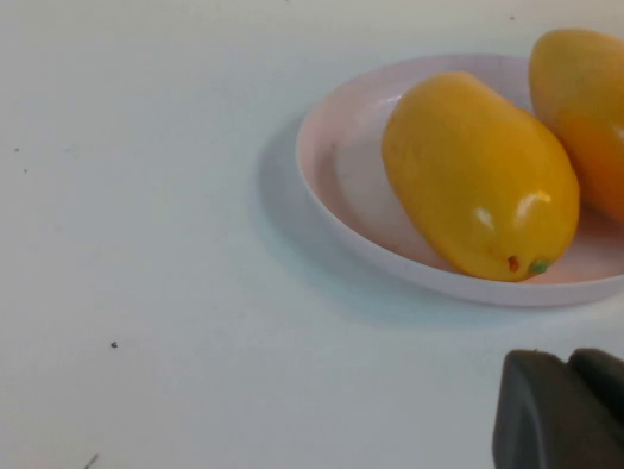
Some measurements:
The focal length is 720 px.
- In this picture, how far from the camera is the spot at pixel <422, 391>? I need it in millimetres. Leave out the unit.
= 259
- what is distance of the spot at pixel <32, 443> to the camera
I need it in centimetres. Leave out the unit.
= 24.0
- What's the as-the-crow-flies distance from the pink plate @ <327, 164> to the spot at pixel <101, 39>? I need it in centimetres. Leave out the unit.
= 20.0
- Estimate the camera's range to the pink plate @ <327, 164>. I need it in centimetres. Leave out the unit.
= 35.2
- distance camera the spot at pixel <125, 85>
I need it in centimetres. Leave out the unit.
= 42.0
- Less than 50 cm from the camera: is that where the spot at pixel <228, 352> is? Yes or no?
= Yes.
